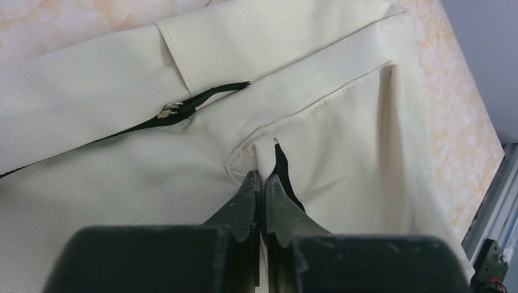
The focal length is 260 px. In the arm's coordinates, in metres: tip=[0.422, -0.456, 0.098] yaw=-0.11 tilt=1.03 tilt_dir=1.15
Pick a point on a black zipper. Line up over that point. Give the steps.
Black zipper: pixel (206, 95)
Spot straight below the gripper: (246, 179)
Error right in the image ≈ -0.029 m
Error up in the image ≈ 0.050 m
Image right, in the arm's axes = (cos(yaw), sin(yaw)) = (cos(-0.11), sin(-0.11)) = (0.994, -0.110)
Image up, in the arm's axes = (-sin(yaw), cos(yaw)) = (0.110, 0.994)
Move = error right · image right + error up · image up = -0.029 · (0.994, -0.110) + 0.050 · (0.110, 0.994) = (-0.023, 0.053) m
Target = tip + move = (0.422, -0.456) + (-0.023, 0.053) = (0.399, -0.403) m
Length of the move = √((-0.023)² + 0.053²) = 0.058 m
Lined up before moving (within 0.02 m)? 0.058 ≥ 0.02, so no
